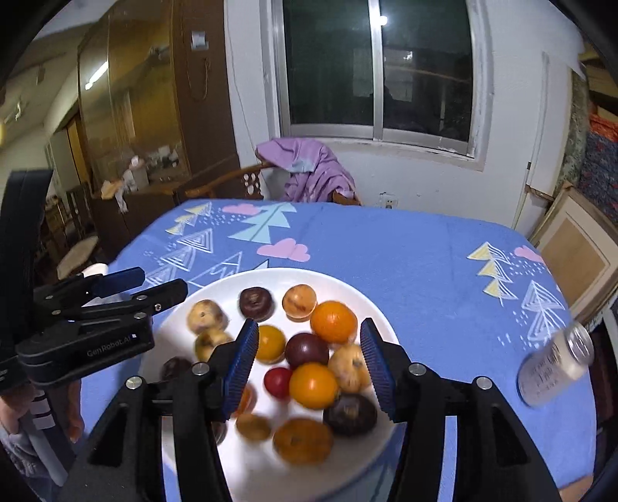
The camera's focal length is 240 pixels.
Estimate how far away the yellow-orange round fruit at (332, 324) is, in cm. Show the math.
Physical span: about 3.7 cm
Edge pixels: (323, 339), (346, 306)
Span in the image = sqrt((346 - 323)^2 + (339 - 306)^2) = 40 px
Distance = focal length * physical span / span in the image = 240 * 3.7 / 40 = 22.2 cm
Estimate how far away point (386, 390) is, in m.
0.072
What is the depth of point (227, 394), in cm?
6.7
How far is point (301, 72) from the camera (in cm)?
102.9
